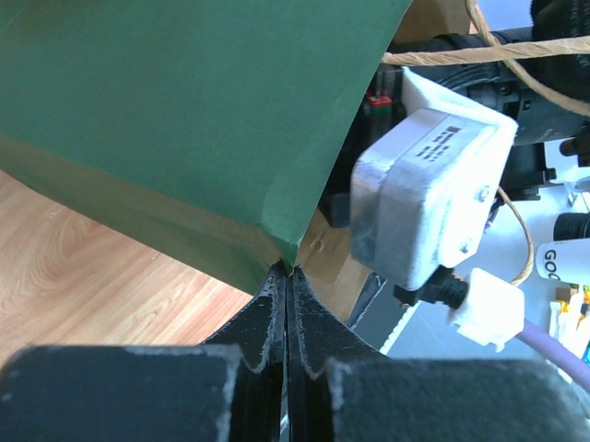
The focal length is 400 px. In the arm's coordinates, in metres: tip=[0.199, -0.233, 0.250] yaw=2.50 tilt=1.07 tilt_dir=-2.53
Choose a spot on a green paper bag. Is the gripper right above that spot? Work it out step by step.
Green paper bag: pixel (161, 110)
Spot straight below the gripper: (154, 265)
Offset right in the image ≈ -0.044 m
Offset up in the image ≈ 0.058 m
Image right, in the arm's axes = (cos(yaw), sin(yaw)) = (cos(2.50), sin(2.50)) = (-0.801, 0.598)
Image up, in the arm's axes = (-sin(yaw), cos(yaw)) = (-0.598, -0.801)
Move = offset right × image right + offset up × image up = -0.044 × (-0.801, 0.598) + 0.058 × (-0.598, -0.801) = (0.001, -0.073) m
Goal = tip + move = (0.199, -0.233) + (0.001, -0.073) = (0.200, -0.306) m
Distance to move = √(0.001² + (-0.073)²) = 0.073 m
Lined up (within 0.02 m)? 0.073 ≥ 0.02, so no
